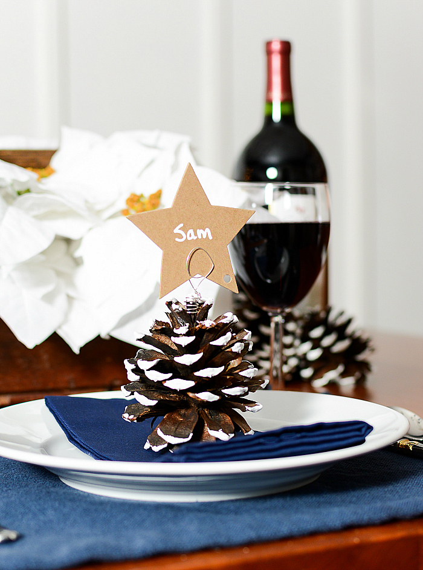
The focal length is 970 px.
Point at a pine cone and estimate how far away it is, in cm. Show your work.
Pixel: (192, 377)
Endpoints: (170, 447), (210, 303)
Size in the image = sqrt((210 - 170)**2 + (447 - 303)**2) = 149 px
True size ~ 8.5 cm
Depth = focal length * true size / size in the image = 970 * 8.5 / 149 = 55.3 cm
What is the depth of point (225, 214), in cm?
59.2
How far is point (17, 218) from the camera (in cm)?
70.1
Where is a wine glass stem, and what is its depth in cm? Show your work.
Pixel: (277, 352)
Endpoints: (276, 314), (277, 389)
Size in the image = sqrt((277 - 276)**2 + (389 - 314)**2) = 75 px
True size ~ 5.5 cm
Depth = focal length * true size / size in the image = 970 * 5.5 / 75 = 71.1 cm
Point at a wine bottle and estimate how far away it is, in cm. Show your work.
Pixel: (282, 144)
Endpoints: (266, 43), (307, 306)
Size in the image = sqrt((307 - 266)**2 + (306 - 43)**2) = 266 px
True size ~ 23.7 cm
Depth = focal length * true size / size in the image = 970 * 23.7 / 266 = 86.4 cm
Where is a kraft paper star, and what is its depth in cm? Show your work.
Pixel: (193, 236)
Endpoints: (187, 166), (211, 280)
Size in the image = sqrt((211 - 187)**2 + (280 - 166)**2) = 116 px
True size ~ 7.0 cm
Depth = focal length * true size / size in the image = 970 * 7.0 / 116 = 58.5 cm
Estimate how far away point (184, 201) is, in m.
0.58
